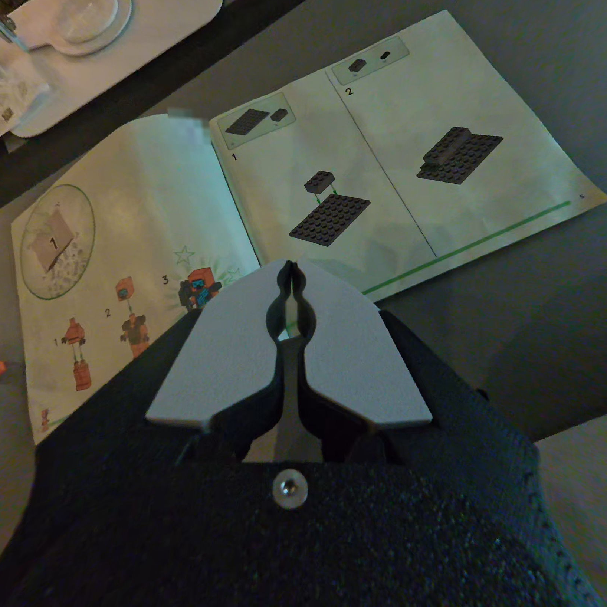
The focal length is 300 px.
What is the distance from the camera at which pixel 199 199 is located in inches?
7.39

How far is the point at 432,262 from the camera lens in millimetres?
182

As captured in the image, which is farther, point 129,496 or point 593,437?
point 593,437

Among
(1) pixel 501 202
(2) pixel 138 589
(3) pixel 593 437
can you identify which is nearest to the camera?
(2) pixel 138 589

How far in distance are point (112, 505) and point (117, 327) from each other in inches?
6.44

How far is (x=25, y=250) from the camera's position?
0.728ft

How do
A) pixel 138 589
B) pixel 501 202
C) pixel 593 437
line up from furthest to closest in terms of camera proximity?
1. pixel 501 202
2. pixel 593 437
3. pixel 138 589

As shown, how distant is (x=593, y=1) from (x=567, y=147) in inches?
4.57

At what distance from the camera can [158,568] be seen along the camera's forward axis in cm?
4.3

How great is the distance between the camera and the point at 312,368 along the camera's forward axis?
7.7 centimetres

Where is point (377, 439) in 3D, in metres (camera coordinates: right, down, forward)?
(0.015, 0.027, 0.063)

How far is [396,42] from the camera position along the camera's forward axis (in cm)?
21.1

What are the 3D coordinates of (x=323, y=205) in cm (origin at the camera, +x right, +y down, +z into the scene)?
(1.3, -6.7, 19.7)

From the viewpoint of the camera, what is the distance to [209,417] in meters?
0.065

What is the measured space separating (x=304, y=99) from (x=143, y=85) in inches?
5.78

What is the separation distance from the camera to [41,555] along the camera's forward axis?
0.151 feet

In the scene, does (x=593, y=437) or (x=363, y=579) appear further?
(x=593, y=437)

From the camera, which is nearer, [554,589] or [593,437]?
[554,589]

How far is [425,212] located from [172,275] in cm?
16.1

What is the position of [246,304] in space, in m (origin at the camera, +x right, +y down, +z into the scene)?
(-0.019, 0.000, 0.097)

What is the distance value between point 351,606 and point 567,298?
19.7 cm

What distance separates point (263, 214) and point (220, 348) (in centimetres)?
14.1

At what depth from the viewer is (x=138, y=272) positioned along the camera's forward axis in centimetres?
18.3
